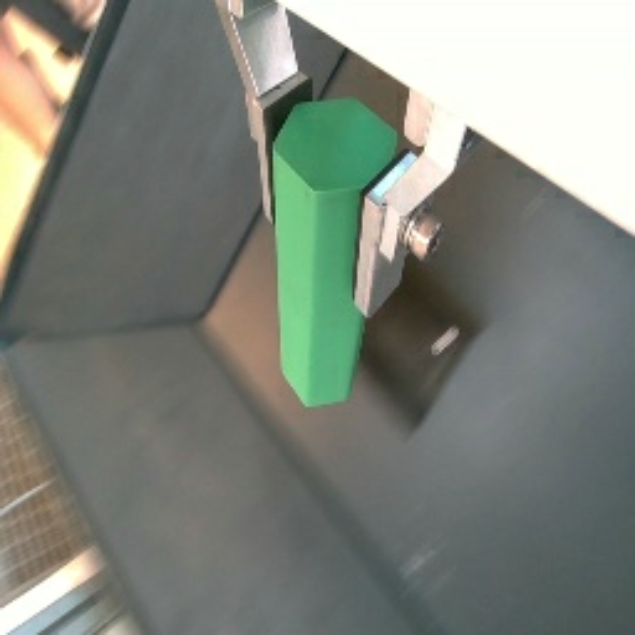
the surface at x=48, y=194 distance from viewpoint: 437mm.
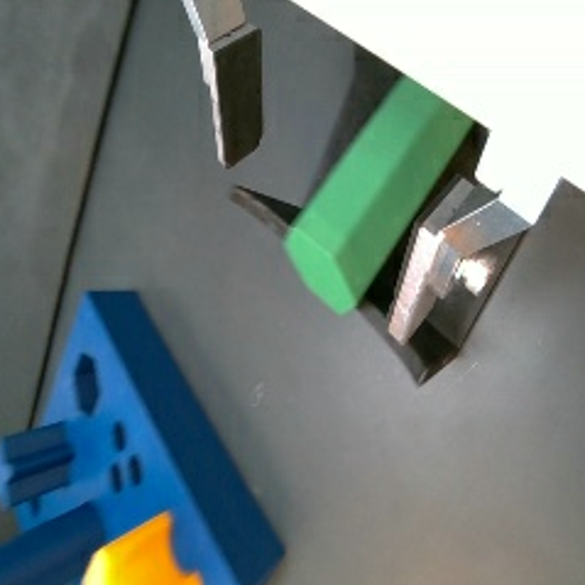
the surface at x=263, y=248 distance from viewpoint: 287mm.
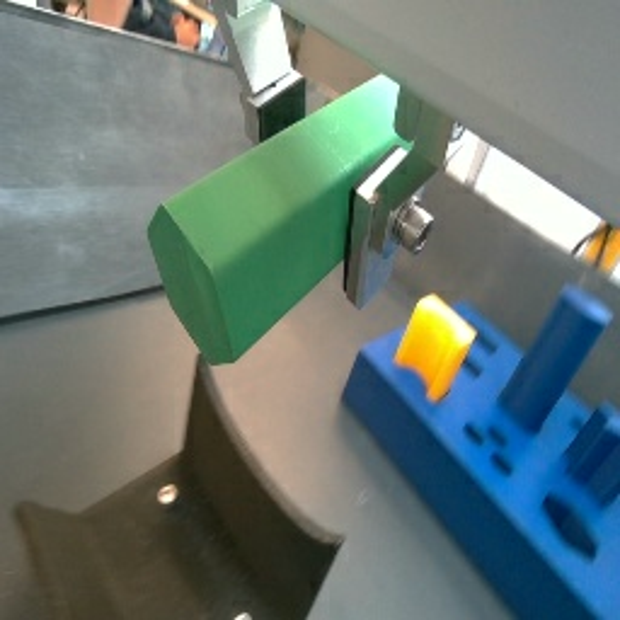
the surface at x=112, y=127 distance from viewpoint: 377mm.
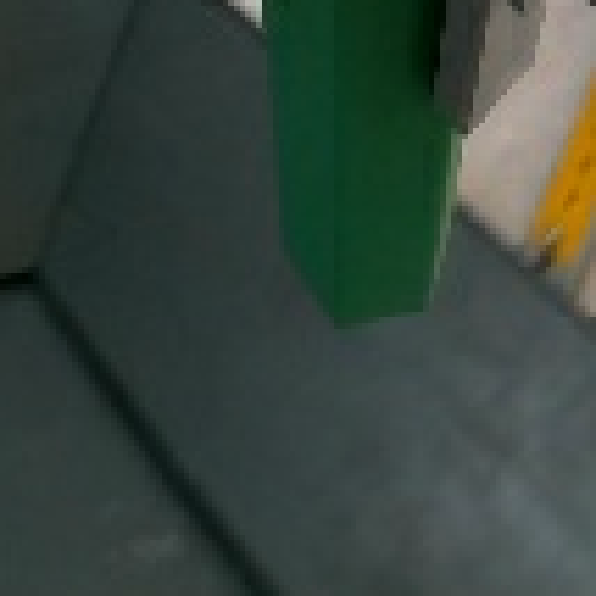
the surface at x=47, y=303 distance from viewpoint: 572mm.
